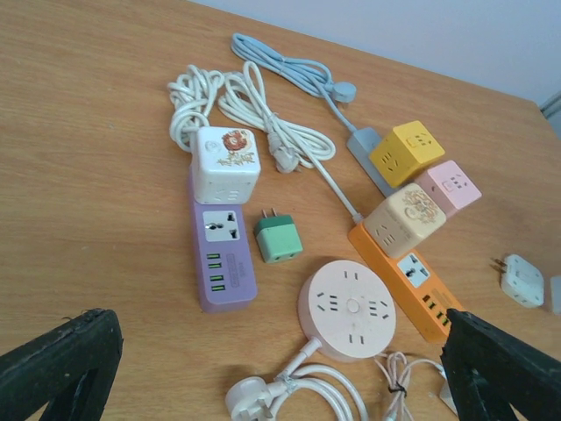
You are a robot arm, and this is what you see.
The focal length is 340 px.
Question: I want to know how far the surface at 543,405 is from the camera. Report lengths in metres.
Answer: Roughly 0.06 m.

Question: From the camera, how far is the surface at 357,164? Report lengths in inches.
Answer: The camera is 20 in from the surface at 357,164.

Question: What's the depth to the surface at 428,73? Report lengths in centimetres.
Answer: Maybe 73 cm.

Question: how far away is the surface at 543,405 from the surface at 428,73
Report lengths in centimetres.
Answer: They're about 79 cm apart.

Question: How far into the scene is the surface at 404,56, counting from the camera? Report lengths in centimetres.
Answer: Around 71 cm.

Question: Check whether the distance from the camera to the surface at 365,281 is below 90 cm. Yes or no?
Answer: yes

